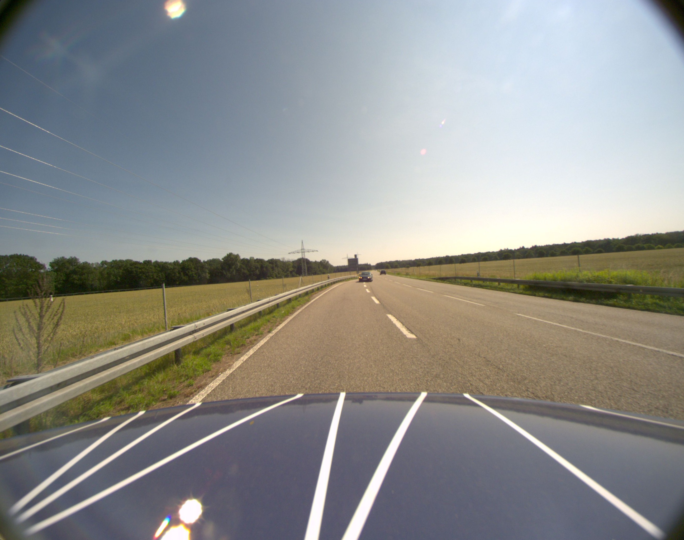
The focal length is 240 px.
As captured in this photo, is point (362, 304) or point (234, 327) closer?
point (234, 327)

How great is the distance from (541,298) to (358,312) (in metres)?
9.99

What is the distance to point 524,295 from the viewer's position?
13.6 metres

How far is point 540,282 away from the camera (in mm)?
13098

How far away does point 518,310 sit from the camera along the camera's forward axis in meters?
9.35

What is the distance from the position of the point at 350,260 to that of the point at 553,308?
2091 inches

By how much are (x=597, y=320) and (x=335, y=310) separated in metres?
8.74

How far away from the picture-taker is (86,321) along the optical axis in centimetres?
1713

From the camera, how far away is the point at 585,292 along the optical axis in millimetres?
10849

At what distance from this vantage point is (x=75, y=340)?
1010 centimetres

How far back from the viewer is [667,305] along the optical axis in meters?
8.05

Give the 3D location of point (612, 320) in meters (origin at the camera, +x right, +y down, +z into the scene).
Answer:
(8.27, 1.46, 7.38)

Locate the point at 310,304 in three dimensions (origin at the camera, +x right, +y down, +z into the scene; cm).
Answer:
(-174, 165, 1263)

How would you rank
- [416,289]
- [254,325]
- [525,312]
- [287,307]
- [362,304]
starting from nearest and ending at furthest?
[254,325]
[525,312]
[287,307]
[362,304]
[416,289]

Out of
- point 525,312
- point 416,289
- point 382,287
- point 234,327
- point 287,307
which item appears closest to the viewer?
point 234,327

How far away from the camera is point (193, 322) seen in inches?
599

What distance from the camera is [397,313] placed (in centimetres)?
916

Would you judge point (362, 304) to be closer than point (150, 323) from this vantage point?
Yes

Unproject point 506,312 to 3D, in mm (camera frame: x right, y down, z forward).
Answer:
(6023, 1480, 8873)

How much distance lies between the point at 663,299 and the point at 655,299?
0.22 meters

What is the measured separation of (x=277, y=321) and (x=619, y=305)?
1251cm

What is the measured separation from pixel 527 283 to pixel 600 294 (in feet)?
12.4

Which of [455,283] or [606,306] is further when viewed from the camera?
[455,283]
